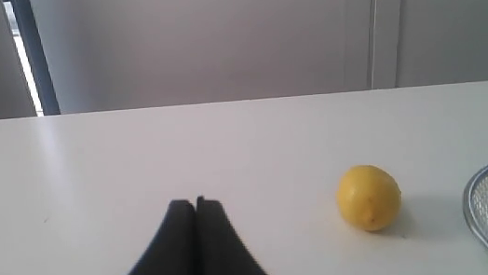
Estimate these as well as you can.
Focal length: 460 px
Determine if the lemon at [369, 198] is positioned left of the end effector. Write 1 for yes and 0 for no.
0
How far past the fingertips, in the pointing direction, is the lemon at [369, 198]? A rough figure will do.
25 cm
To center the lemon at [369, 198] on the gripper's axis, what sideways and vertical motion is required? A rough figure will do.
right 15 cm, down 14 cm
